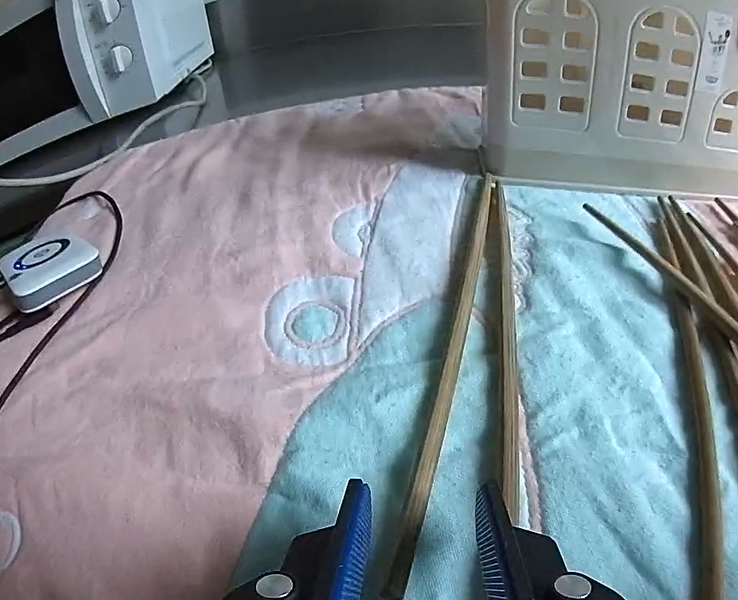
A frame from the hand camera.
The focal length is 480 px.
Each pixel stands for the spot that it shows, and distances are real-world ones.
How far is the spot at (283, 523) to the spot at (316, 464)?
23 millimetres
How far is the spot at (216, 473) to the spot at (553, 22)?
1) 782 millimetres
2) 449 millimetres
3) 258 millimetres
3)
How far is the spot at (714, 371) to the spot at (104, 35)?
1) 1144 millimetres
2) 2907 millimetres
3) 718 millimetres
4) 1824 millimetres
3)
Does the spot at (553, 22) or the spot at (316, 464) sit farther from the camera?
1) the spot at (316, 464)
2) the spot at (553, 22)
2)
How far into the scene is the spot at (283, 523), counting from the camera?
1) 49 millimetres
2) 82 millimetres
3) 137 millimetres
3)
